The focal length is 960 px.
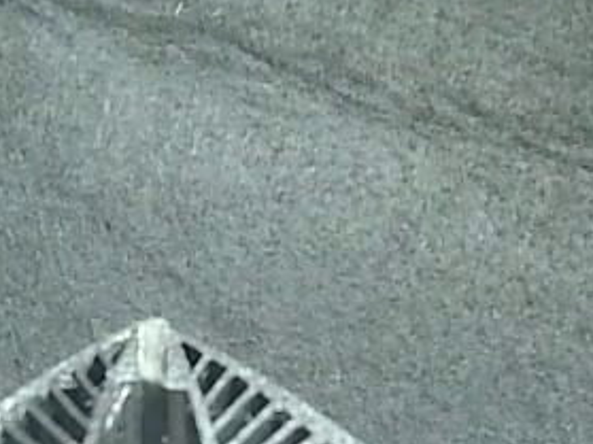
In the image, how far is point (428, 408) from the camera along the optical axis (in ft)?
0.552

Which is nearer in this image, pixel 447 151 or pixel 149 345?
pixel 149 345

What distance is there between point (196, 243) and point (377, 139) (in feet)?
0.134

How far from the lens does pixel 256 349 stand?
16.6 centimetres

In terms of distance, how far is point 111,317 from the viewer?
0.538 ft

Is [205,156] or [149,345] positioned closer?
[149,345]

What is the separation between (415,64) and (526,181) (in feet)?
0.102

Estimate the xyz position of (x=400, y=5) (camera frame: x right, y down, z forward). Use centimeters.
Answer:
(2.1, -4.4, 19.6)

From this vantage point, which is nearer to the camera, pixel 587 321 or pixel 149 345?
pixel 149 345

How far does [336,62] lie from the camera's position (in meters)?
0.189

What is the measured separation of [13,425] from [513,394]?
0.099 m

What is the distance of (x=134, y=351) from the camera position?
4.66 inches

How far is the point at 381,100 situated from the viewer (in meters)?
0.187

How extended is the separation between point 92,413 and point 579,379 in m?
0.099

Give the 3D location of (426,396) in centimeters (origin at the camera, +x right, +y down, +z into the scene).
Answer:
(2.2, 3.0, 16.9)

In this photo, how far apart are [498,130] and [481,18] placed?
0.082ft

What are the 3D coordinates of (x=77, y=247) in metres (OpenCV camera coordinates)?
(-0.038, 0.004, 0.167)

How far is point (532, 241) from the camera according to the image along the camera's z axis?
0.183 m

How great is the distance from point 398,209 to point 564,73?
0.154 feet

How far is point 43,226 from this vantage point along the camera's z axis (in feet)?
0.549

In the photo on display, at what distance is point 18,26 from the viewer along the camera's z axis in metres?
0.180
